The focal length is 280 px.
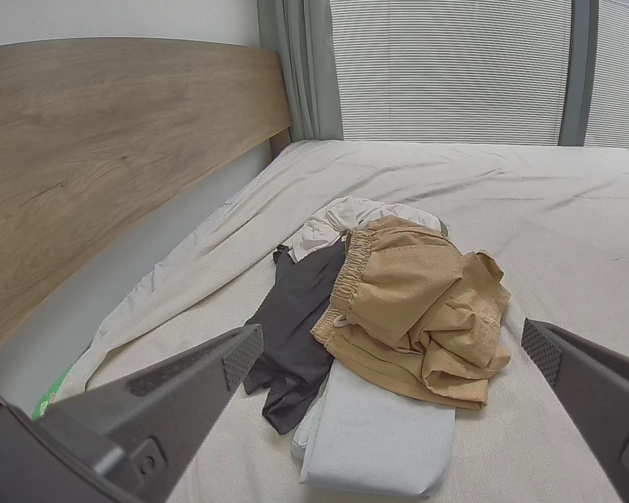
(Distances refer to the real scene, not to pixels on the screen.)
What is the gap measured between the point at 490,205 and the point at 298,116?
3.491ft

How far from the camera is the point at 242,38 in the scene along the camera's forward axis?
38.50 inches

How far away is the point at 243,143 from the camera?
38.30 inches

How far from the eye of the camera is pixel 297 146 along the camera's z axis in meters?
1.299

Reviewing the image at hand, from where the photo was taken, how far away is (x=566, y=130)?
1.032m

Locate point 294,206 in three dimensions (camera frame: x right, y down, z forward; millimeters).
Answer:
(-58, -125, 789)

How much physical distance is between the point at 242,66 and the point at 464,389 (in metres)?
1.150

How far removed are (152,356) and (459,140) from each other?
1.544 meters

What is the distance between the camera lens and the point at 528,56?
920mm

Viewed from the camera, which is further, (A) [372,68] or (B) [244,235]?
(A) [372,68]

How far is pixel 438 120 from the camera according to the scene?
1.256 meters

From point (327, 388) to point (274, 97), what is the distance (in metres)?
1.227

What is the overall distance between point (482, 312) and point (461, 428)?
17.4 cm

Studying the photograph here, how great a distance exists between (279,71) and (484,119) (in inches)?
44.00

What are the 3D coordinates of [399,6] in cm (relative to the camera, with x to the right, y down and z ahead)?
(36.1, -119.8, 98.5)

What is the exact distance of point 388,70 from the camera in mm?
1183

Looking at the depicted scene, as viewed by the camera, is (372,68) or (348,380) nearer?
(348,380)

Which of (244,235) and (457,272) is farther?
(244,235)

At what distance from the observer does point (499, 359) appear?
31.2cm

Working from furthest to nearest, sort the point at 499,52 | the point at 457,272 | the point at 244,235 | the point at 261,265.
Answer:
the point at 499,52 → the point at 244,235 → the point at 261,265 → the point at 457,272

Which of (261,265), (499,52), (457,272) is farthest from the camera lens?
(499,52)

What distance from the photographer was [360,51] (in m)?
1.168

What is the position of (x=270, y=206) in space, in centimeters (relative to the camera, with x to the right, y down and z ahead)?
(-12.8, -12.6, 80.3)
